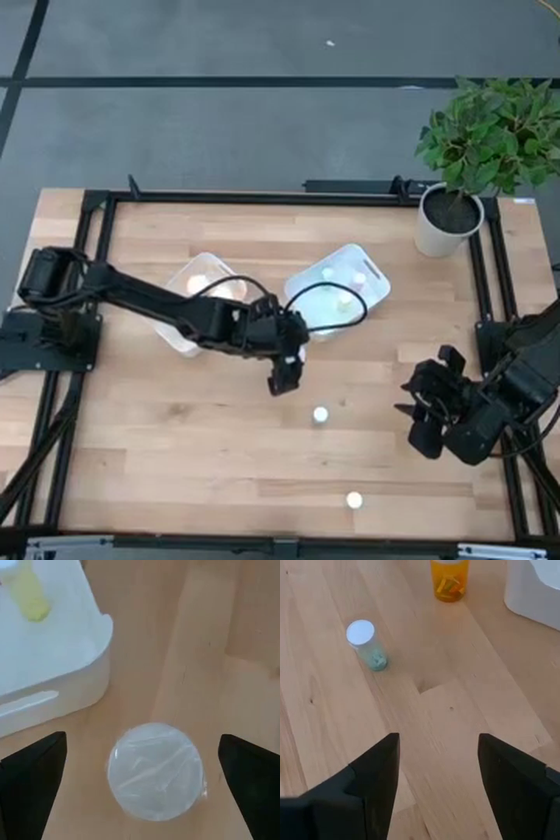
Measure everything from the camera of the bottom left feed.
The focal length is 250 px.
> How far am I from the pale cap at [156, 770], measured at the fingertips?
Approximately 17 mm.
